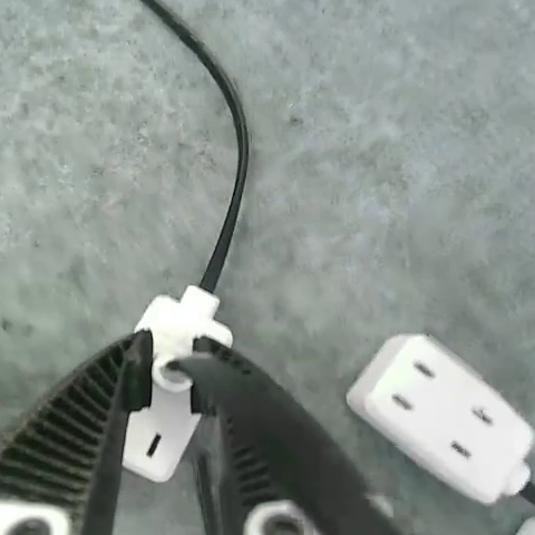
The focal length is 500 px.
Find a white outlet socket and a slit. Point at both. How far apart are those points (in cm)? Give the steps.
White outlet socket: at (448, 418), depth ≈ 14.8 cm
Slit: at (151, 447), depth ≈ 13.6 cm
Difference across the image ≈ 8.6 cm
Depth difference = 14.8 - 13.6 = 1.2 cm
Distance = √(difference across the image² + depth difference²) = √(8.6² + 1.2²) = 8.7 cm
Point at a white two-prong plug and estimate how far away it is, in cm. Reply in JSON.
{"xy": [176, 330], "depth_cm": 13.9}
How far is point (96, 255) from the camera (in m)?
0.171
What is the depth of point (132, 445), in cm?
13.5
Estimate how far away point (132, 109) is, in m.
0.183
